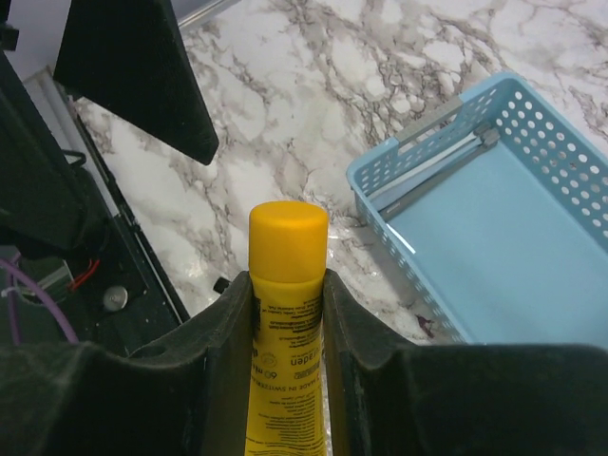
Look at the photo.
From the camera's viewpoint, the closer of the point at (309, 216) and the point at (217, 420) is the point at (217, 420).
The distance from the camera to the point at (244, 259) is 17 inches.
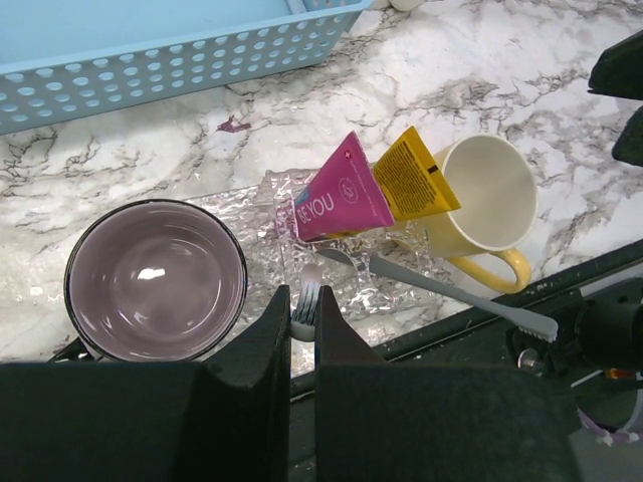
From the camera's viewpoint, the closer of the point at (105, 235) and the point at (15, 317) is the point at (105, 235).
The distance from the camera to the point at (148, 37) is 12 inches.
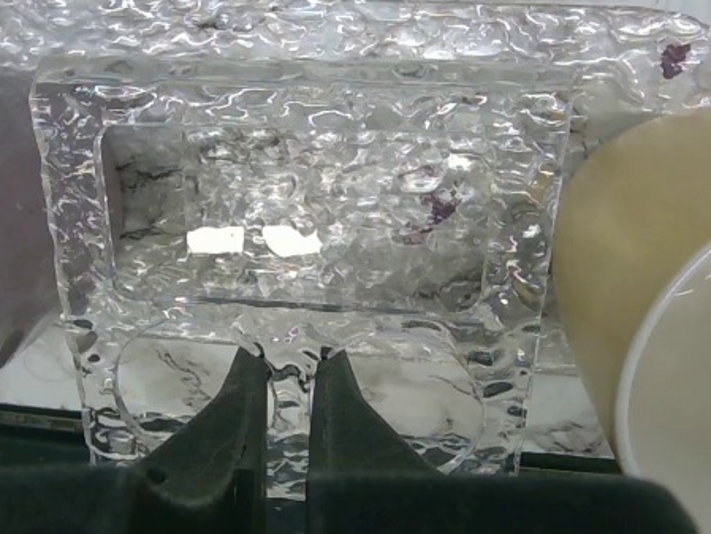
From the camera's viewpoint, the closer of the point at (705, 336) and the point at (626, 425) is the point at (626, 425).
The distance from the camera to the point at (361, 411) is 4 inches.
